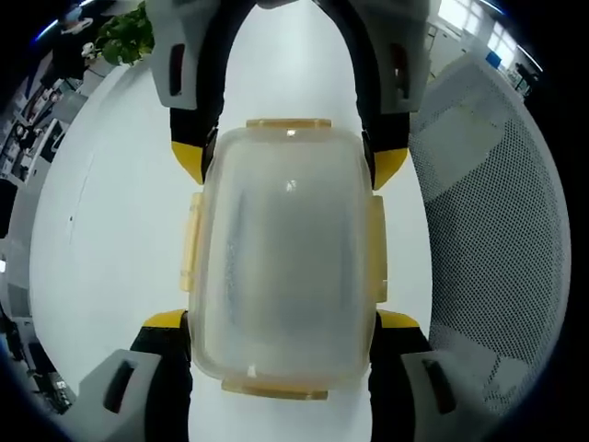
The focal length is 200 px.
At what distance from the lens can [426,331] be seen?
0.462 ft

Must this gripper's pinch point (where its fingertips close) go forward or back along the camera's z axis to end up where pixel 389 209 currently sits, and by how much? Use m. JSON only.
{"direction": "forward", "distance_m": 0.055}

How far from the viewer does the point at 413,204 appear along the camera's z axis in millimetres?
178

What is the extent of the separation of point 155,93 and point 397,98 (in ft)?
1.545

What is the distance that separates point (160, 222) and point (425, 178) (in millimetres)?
334

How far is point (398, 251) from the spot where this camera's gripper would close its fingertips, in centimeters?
11.7

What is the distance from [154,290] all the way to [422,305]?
0.283 m

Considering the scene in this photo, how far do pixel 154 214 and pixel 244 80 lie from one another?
0.251 metres

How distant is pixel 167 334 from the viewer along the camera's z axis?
66 mm

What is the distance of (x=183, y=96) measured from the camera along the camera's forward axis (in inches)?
2.71

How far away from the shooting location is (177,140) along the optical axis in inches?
3.67

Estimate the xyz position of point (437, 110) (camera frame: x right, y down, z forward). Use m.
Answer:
(0.197, -0.150, 0.169)

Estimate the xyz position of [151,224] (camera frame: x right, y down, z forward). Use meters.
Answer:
(-0.165, 0.001, 0.191)

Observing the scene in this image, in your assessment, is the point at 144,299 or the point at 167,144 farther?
the point at 167,144

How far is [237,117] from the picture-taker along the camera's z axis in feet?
0.745

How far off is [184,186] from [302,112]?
0.561 feet

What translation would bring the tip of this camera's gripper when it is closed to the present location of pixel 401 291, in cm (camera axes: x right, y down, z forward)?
(10.9, 1.4, 3.1)

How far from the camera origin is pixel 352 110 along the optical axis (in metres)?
0.220

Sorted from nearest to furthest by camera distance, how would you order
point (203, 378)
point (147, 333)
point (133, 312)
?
point (147, 333) < point (203, 378) < point (133, 312)

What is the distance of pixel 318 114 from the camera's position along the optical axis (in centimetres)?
22.0

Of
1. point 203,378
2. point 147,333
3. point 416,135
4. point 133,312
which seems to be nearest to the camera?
point 147,333

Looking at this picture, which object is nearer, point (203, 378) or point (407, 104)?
point (407, 104)

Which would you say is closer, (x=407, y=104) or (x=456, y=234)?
(x=407, y=104)

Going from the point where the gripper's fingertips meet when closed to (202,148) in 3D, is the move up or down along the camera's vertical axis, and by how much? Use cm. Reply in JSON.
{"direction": "up", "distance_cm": 9.4}

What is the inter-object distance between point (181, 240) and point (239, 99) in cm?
21.1

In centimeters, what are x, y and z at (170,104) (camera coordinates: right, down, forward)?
(-6.0, -6.0, 7.2)

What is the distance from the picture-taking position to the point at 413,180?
0.612ft
